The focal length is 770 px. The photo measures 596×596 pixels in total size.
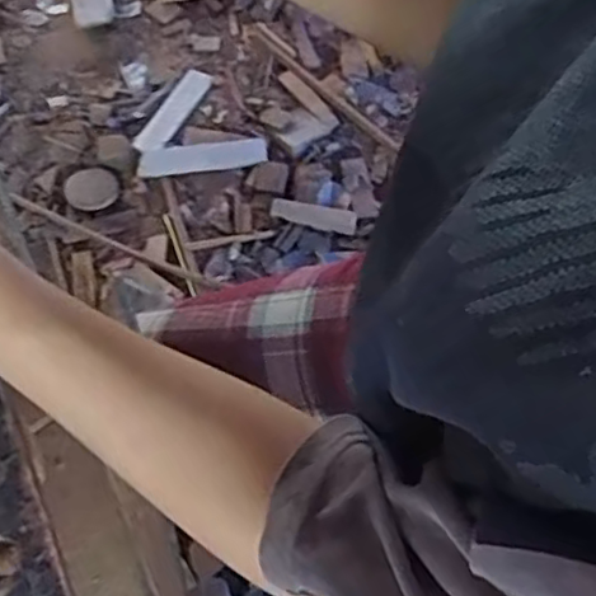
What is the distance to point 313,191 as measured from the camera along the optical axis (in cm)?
126.8

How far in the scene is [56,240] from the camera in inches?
50.00

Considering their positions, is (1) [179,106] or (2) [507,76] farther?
(1) [179,106]

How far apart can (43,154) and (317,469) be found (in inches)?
45.85

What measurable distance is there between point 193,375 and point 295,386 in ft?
0.818

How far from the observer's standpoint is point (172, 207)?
1.278 metres

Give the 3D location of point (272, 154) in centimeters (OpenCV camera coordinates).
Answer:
(-4.2, -24.3, 131.1)

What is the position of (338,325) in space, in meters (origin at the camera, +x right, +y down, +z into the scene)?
(0.030, 0.021, 0.569)

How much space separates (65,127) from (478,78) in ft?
3.897

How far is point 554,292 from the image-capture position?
180mm

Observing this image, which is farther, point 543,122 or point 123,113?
point 123,113

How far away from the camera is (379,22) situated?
0.418 meters

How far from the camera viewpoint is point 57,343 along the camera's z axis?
31.3 centimetres

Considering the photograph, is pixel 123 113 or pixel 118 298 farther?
pixel 123 113

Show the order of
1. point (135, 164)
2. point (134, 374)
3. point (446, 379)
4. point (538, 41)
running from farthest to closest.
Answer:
1. point (135, 164)
2. point (134, 374)
3. point (538, 41)
4. point (446, 379)

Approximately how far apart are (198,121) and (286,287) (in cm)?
81.1

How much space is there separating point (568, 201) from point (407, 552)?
0.132 meters

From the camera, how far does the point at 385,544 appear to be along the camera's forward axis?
260 mm

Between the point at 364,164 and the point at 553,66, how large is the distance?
1061mm

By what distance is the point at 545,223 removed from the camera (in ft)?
0.625

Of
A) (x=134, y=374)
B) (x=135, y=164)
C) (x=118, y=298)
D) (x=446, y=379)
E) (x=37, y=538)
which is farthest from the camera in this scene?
(x=135, y=164)

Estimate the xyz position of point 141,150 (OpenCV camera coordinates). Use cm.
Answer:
(-26.2, -24.9, 131.8)

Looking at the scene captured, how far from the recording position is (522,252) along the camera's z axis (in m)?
0.193
